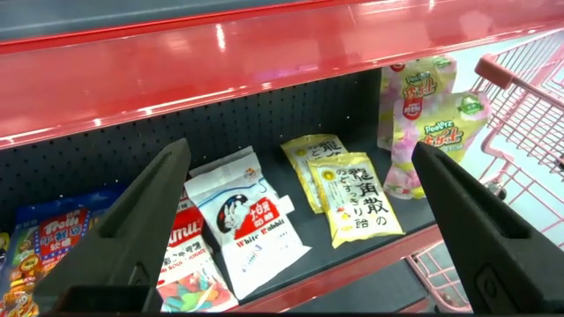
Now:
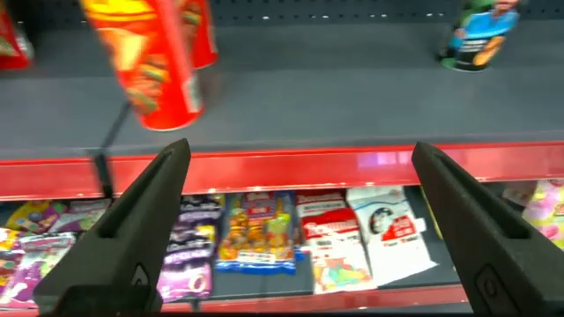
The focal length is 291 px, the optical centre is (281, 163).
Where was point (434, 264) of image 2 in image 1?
[308, 248]
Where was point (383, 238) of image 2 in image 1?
[237, 234]
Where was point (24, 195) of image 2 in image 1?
out of view
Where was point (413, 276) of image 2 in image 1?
[284, 271]
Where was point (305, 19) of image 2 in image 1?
out of view
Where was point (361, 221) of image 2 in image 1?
[208, 220]
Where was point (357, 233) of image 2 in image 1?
[200, 239]
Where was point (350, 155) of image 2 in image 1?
out of view
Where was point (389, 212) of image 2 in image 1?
[244, 199]
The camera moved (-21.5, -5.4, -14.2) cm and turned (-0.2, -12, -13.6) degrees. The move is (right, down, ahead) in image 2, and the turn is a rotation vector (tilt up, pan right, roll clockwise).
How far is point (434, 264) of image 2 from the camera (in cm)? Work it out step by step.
Match in image 1: (308, 248)
Lens distortion: small
Corrected for the turn = (308, 248) rotated by (0.2, 12, 13.6) degrees = (349, 261)
Parallax in x = 349 − 434 = -85 px
Pixels from centre = 349 − 281 = 68 px
Depth = (focal length × move right − pixels from centre × move ahead) ÷ parallax = (291 × (-21.5) − 68 × (-14.2)) ÷ (-85) = (-6256.5 − (-965.6)) ÷ (-85) = -5290.9 ÷ (-85) = 62.2 cm
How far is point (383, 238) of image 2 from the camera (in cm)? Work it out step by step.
Match in image 1: (237, 234)
Lens distortion: small
Corrected for the turn = (237, 234) rotated by (0.2, 12, 13.6) degrees = (283, 227)
Parallax in x = 283 − 383 = -100 px
Pixels from centre = 283 − 281 = 2 px
Depth = (focal length × move right − pixels from centre × move ahead) ÷ parallax = (291 × (-21.5) − 2 × (-14.2)) ÷ (-100) = (-6256.5 − (-28.4)) ÷ (-100) = -6228.1 ÷ (-100) = 62.3 cm
